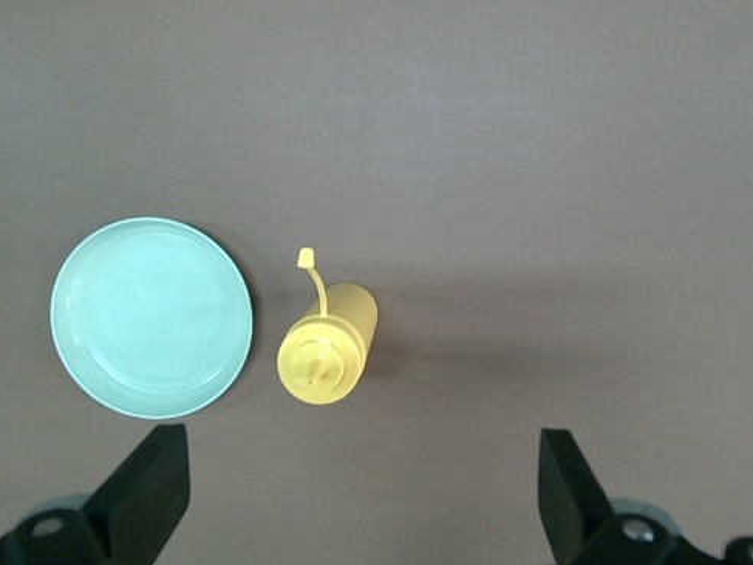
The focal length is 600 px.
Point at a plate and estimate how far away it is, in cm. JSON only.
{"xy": [152, 316], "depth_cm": 59.1}
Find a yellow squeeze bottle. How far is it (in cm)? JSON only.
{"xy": [323, 350], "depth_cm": 42.5}
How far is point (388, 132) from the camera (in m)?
0.581
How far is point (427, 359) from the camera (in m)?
0.597
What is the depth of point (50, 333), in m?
0.604
